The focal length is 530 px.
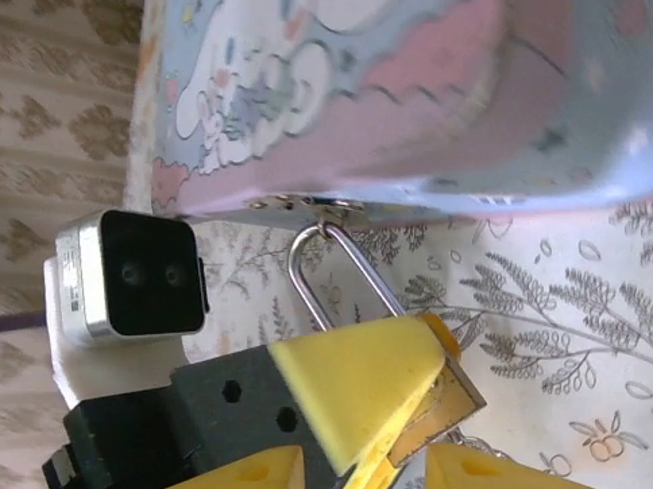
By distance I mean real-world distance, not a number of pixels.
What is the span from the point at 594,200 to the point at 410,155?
0.06 m

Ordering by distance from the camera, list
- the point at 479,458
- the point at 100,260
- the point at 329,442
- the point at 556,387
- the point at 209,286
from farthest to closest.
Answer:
the point at 209,286 > the point at 100,260 > the point at 556,387 > the point at 329,442 > the point at 479,458

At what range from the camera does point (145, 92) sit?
0.57 meters

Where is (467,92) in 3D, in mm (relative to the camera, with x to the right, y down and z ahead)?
(21, -23, 79)

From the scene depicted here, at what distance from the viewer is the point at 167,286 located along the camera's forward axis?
0.600ft

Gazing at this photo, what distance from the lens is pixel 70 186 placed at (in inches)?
25.68

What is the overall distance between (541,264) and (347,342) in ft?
0.20

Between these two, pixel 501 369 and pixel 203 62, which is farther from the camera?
pixel 203 62

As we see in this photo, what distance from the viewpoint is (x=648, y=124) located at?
0.10m

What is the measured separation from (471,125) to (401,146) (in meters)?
0.01

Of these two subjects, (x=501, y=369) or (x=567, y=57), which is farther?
(x=501, y=369)

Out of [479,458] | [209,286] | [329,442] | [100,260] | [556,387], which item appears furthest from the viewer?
[209,286]

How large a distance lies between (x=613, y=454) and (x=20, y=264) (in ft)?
2.16

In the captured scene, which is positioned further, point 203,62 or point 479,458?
point 203,62

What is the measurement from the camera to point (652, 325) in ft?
0.39

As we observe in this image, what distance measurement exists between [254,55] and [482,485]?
0.12m

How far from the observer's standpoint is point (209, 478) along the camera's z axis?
0.08m

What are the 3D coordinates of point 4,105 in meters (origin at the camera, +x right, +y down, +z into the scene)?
(-0.360, -0.155, 0.616)

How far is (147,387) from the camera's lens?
18.0cm

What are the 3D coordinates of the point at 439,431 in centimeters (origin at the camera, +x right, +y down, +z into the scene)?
(2.9, 4.8, 13.0)

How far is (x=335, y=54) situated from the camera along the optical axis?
108mm

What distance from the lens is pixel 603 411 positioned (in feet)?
0.41

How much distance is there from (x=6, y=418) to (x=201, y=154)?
1.989 ft
